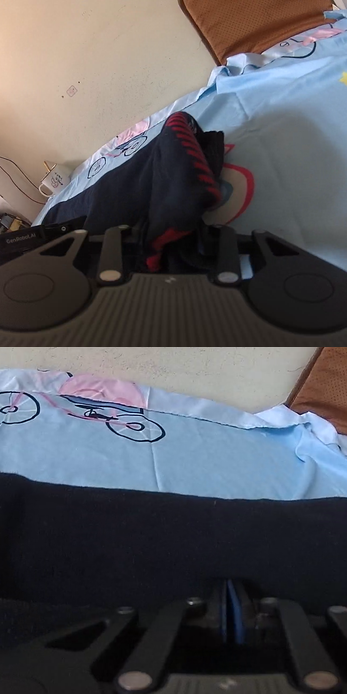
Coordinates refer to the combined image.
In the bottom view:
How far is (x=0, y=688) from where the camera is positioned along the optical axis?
55mm

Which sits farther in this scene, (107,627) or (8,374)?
(8,374)

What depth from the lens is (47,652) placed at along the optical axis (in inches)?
2.78

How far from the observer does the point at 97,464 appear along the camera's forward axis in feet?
0.873

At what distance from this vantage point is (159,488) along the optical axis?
261 millimetres

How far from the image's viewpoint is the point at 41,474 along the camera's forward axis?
0.788 ft

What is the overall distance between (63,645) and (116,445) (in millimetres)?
244

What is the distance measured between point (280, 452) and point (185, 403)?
148mm

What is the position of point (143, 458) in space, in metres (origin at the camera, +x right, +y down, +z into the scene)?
(-0.029, -0.058, 0.291)

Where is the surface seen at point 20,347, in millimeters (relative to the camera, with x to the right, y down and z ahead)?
(-215, -223, 339)

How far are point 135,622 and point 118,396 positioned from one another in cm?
36.0

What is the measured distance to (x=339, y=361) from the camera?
387mm

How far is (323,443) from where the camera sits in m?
0.387

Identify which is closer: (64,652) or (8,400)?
(64,652)

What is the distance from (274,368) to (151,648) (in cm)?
45.3

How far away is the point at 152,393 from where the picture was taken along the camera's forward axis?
409 mm

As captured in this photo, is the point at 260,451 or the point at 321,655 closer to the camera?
the point at 321,655
